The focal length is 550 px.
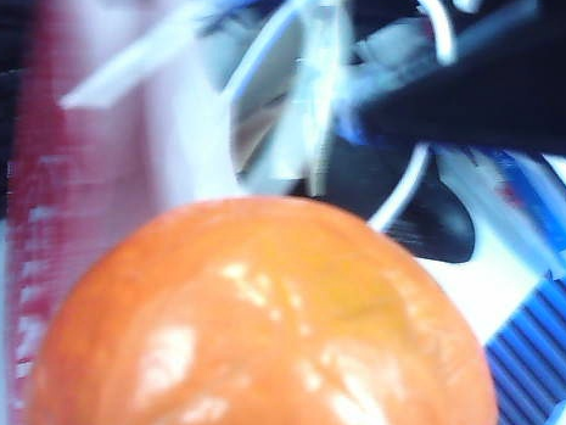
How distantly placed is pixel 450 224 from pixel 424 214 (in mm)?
33

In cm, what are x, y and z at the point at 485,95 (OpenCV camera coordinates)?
(5.3, -3.1, 14.3)

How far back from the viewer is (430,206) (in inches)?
25.39

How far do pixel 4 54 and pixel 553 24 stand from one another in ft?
1.556

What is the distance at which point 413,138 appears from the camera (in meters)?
0.150

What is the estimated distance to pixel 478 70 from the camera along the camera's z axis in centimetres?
14.0

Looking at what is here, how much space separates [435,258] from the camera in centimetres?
62.9

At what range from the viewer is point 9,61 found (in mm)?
488

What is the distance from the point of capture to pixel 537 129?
0.479 ft

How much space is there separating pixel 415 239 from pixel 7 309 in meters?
0.413

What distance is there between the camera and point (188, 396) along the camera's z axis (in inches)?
2.56

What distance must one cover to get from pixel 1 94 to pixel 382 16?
1.829 feet

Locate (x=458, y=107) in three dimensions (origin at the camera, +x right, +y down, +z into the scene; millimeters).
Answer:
(46, -28, 144)

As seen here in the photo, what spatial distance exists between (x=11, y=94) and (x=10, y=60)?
3.4 centimetres

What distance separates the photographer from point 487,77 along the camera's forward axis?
141 millimetres

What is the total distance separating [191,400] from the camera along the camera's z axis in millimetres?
65

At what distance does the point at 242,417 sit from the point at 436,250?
23.24 inches

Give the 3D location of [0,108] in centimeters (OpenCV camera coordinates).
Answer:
(-23.1, -8.5, 46.9)
